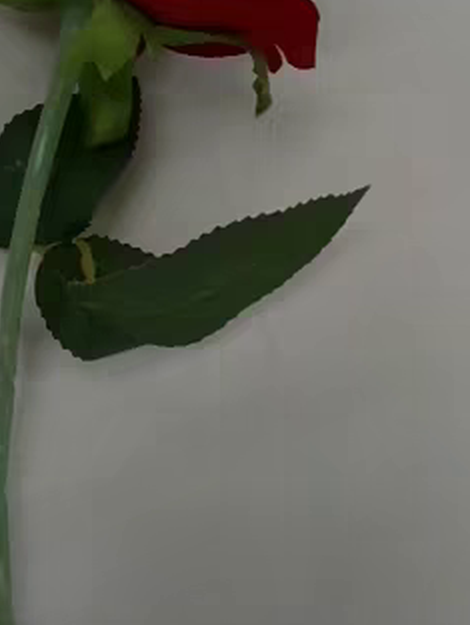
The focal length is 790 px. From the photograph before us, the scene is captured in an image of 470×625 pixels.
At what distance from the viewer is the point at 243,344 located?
0.223 meters

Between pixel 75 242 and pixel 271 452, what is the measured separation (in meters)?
0.086

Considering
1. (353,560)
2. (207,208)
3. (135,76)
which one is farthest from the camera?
(353,560)

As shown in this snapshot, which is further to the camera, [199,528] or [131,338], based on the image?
[199,528]

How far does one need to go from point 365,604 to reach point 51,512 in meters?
0.105

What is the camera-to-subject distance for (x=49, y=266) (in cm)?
18.8

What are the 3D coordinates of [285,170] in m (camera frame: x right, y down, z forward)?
(0.014, -0.040, 0.220)

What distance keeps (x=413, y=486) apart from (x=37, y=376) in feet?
0.407

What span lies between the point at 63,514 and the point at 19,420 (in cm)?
2.8

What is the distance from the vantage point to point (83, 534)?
0.213m

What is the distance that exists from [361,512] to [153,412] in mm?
76

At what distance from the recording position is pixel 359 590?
0.828 feet

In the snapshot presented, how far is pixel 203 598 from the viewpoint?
0.230m

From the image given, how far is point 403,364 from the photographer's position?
0.808 ft

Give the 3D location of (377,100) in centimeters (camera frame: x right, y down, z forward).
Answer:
(4.2, -6.3, 22.9)

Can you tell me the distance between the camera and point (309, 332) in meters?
0.231

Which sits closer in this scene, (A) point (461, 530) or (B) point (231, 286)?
(B) point (231, 286)

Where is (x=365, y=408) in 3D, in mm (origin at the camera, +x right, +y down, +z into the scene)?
(39, 28, 243)

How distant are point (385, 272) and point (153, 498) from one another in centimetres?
9.4

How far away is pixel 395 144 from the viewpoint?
23.4cm

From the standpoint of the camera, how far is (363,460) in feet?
0.805

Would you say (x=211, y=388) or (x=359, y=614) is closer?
(x=211, y=388)

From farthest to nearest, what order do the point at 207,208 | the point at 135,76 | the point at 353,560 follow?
the point at 353,560 → the point at 207,208 → the point at 135,76
